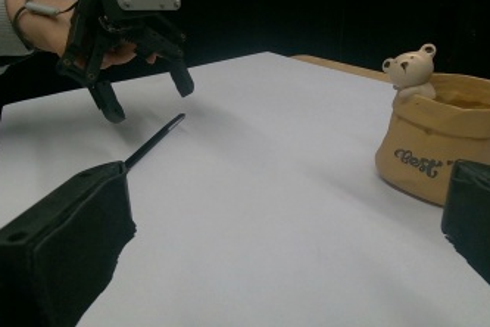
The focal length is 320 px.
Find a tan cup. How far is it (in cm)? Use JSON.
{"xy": [449, 128], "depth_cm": 20.1}
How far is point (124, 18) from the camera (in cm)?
30.3
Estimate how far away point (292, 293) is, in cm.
17.7
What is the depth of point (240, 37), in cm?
133.5
